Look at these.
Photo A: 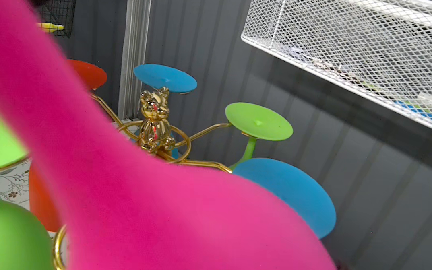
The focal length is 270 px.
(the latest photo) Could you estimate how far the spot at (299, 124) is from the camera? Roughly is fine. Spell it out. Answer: twenty-one inches
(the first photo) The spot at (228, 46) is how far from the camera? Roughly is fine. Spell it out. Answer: twenty-four inches
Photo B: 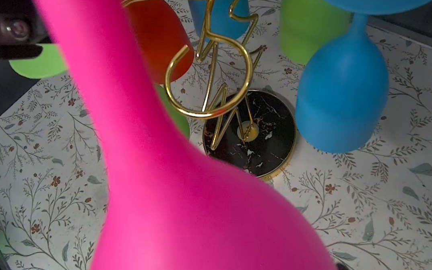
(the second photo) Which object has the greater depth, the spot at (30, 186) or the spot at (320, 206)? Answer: the spot at (30, 186)
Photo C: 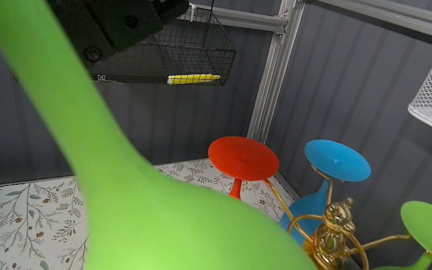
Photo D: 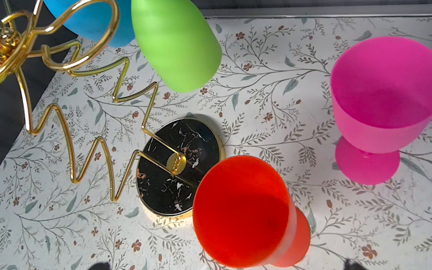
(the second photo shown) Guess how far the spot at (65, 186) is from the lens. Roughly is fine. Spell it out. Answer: twenty inches
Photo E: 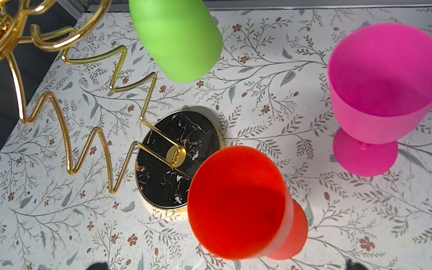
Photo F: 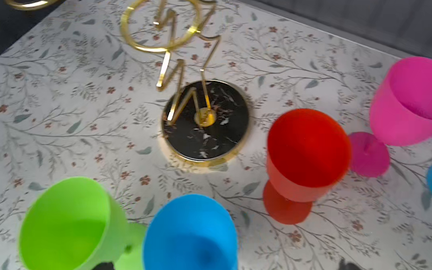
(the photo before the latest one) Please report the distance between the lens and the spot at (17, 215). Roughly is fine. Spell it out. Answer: twenty-two inches
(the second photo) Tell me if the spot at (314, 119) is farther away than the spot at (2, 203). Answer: no
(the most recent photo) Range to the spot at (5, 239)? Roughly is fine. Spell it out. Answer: seventeen inches
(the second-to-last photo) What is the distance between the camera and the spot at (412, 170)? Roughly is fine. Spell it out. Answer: twelve inches
